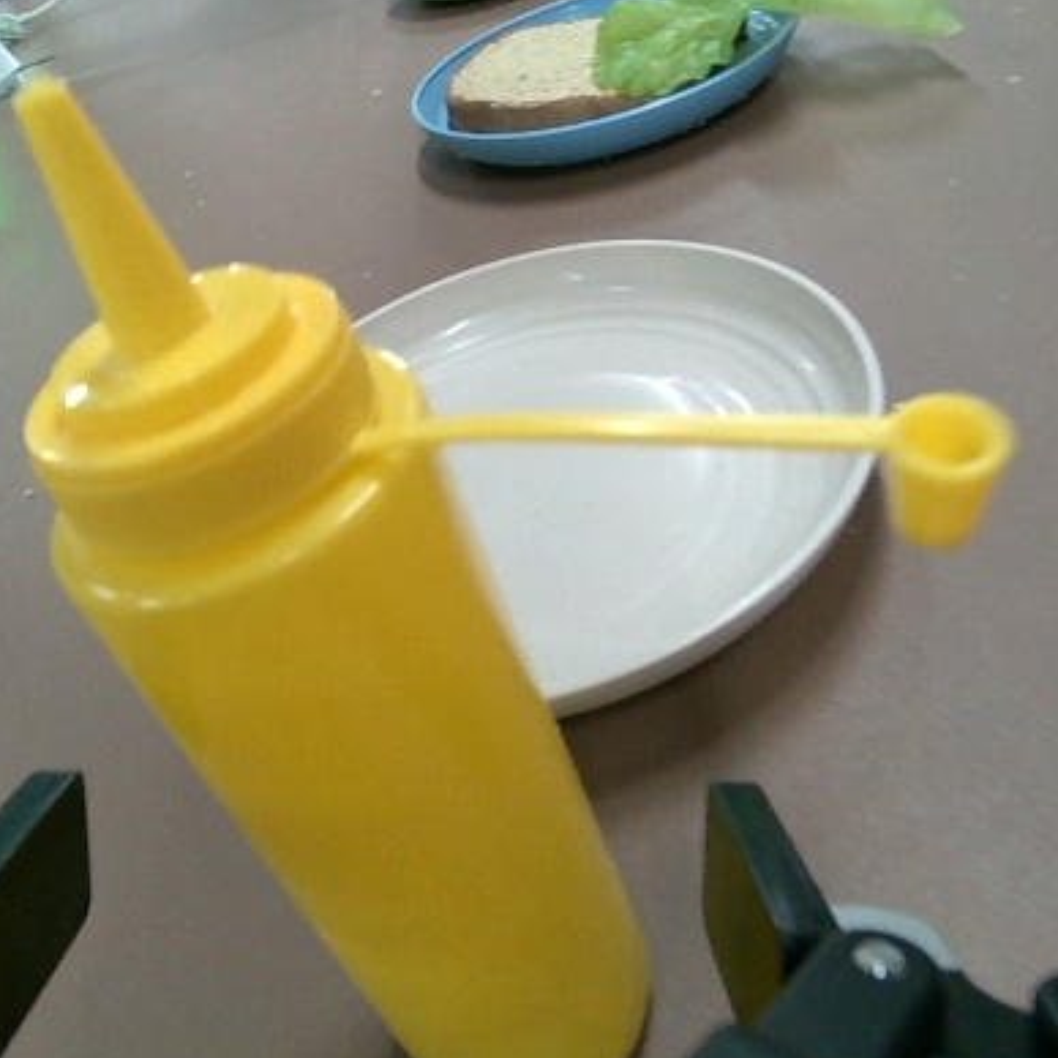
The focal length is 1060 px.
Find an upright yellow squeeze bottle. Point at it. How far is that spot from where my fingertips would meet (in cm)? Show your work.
Where the fingertips would meet: at (406, 802), depth ≈ 16.4 cm
Upright yellow squeeze bottle: at (334, 661), depth ≈ 11.2 cm
Forward = object depth - fingertip depth = 11.2 - 16.4 = -5.2 cm
Right of the fingertips ≈ -0.4 cm
Down from the fingertips ≈ -3.4 cm
Total distance = √(forward² + right² + down²) = √((-5.2)² + (-0.4)² + (-3.4)²) = 6.2 cm
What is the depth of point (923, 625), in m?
0.24
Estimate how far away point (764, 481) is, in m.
0.28
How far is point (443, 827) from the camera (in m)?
0.13
